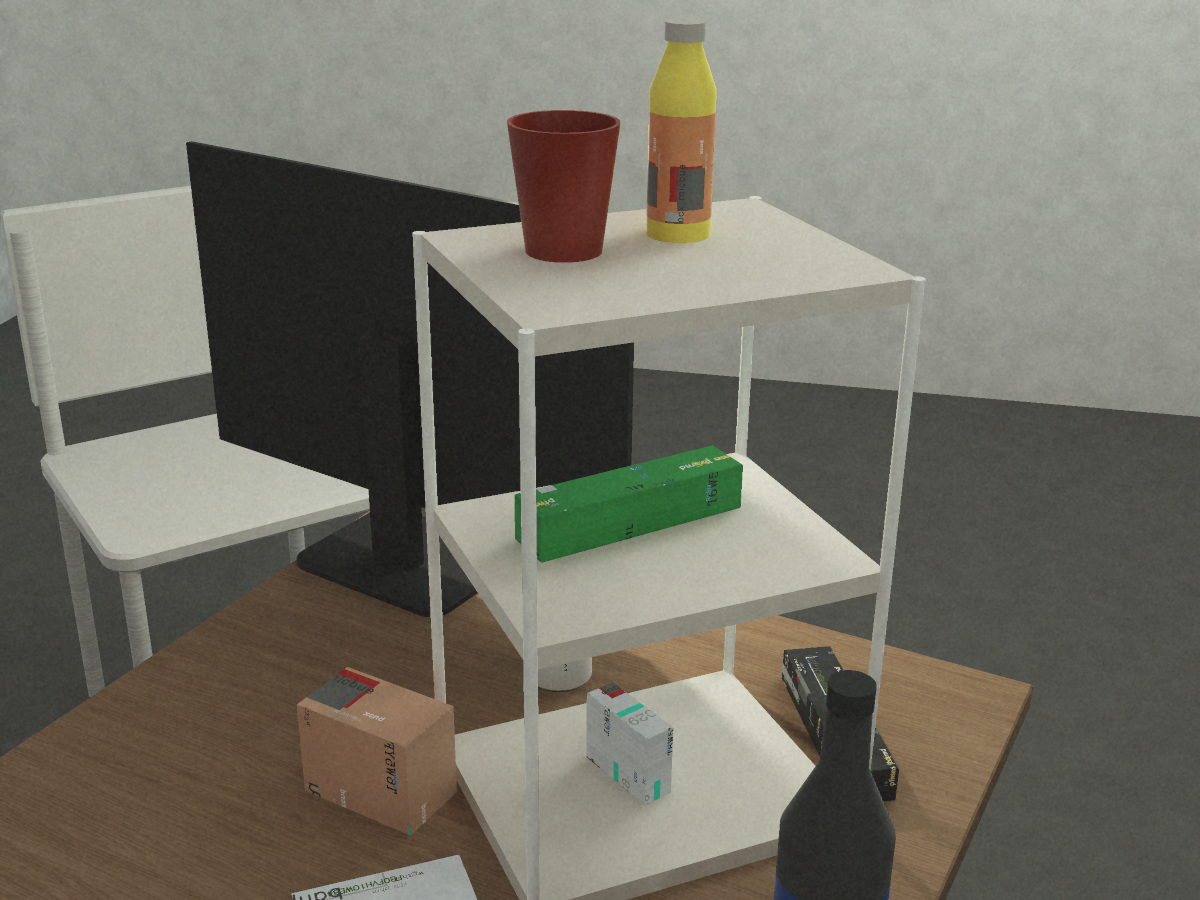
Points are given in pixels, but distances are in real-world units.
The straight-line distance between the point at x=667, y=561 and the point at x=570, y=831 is 0.25 m.
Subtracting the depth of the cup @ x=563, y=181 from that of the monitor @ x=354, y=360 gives 0.56 m.
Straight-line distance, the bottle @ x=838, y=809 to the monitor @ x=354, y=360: 0.85 m.
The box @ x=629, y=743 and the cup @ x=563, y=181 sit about 0.49 m from each other.
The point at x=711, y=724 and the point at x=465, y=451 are 0.40 m apart.
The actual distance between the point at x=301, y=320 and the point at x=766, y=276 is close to 0.73 m.
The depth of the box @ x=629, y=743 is 1.20 m.
